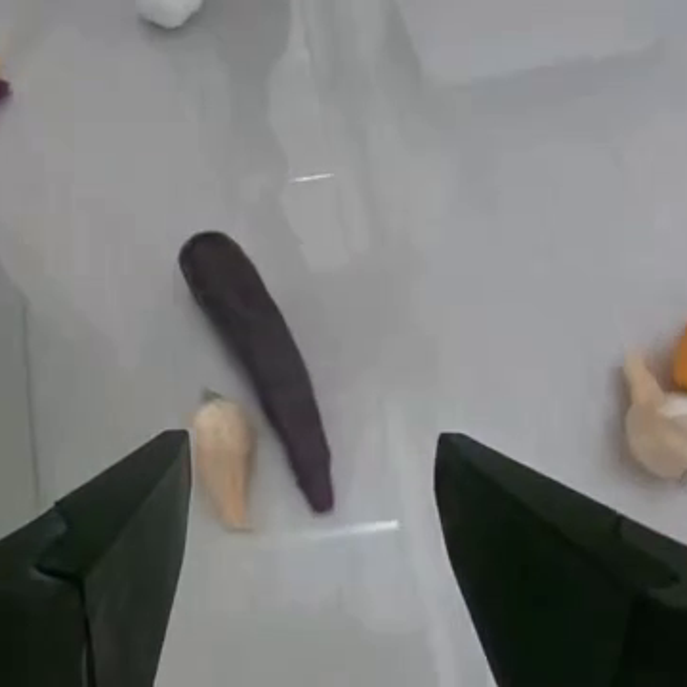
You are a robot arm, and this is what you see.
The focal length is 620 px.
<question>A vertical partition drawn in the image halfway between the garlic bulb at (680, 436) and the dark purple eggplant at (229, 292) splits the picture in two. Which part holds the garlic bulb: right or left?
A: left
B: right</question>
<answer>B</answer>
<question>From the camera's view, which of right or left makes the statement 'the garlic bulb lies to the ___ of the dark purple eggplant' true?
A: right
B: left</question>
<answer>A</answer>
<question>Zoomed in at the top of this image and scrolling down, which of the dark purple eggplant or the garlic bulb comes into view first?
A: the garlic bulb
B: the dark purple eggplant</question>
<answer>B</answer>
<question>Sweeping upward from the bottom border of the picture, would the dark purple eggplant be reached after the garlic bulb?
A: yes
B: no</question>
<answer>A</answer>
